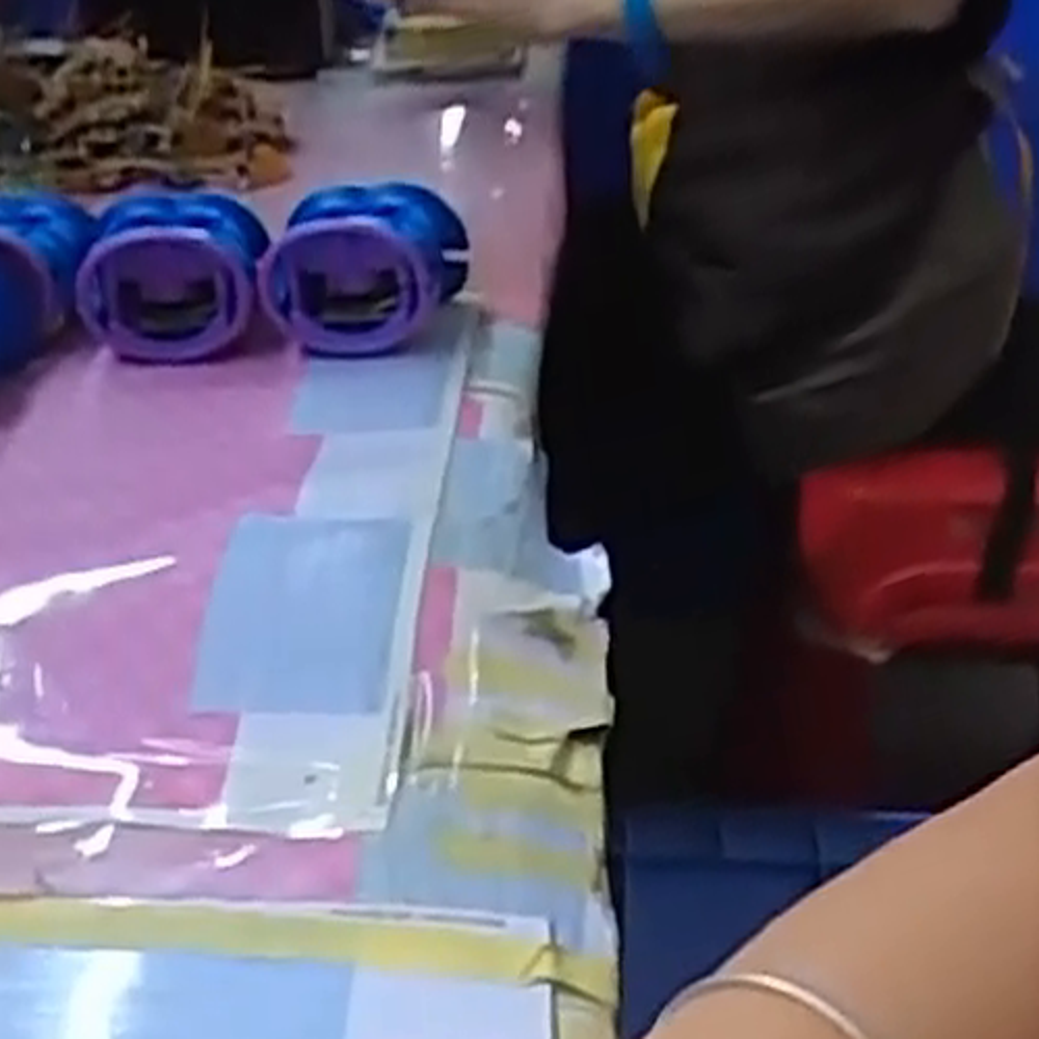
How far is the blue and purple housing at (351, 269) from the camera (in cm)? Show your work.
Edges: (259, 270), (468, 270)
Real span ≈ 10.4 cm
Span in the image = 468 - 259 = 209 px
Focal length ≈ 1620 px
Distance = focal length * real span / span in the image = 1620 * 10.4 / 209 = 80.6 cm
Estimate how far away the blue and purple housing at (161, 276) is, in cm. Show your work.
Edges: (76, 277), (256, 276)
Real span ≈ 8.7 cm
Span in the image = sqrt((256 - 76)^2 + (277 - 276)^2) = 180 px
Distance = focal length * real span / span in the image = 1620 * 8.7 / 180 = 78.3 cm
